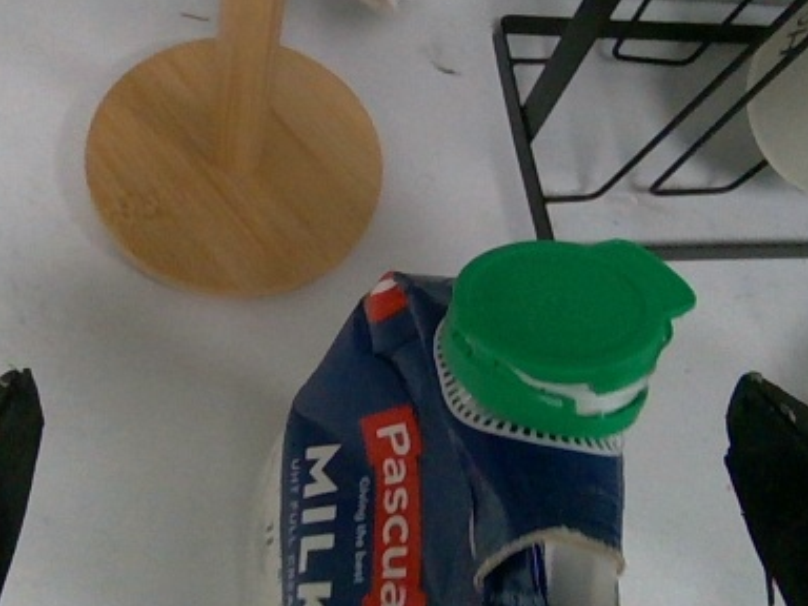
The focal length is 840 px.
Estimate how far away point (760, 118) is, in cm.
31.6
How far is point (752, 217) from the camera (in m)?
0.38
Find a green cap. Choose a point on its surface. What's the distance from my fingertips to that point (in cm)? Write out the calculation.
Where the fingertips would meet: pixel (365, 379), depth ~ 10.2 cm
Green cap: pixel (562, 327), depth ~ 11.7 cm
Forward = object depth - fingertip depth = 11.7 - 10.2 = 1.5 cm
Right of the fingertips ~ 2.9 cm
Down from the fingertips ~ -0.4 cm
Distance = sqrt(forward**2 + right**2 + down**2) = sqrt(1.5**2 + 2.9**2 + (-0.4)**2) = 3.3 cm
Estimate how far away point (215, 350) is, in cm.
32.7
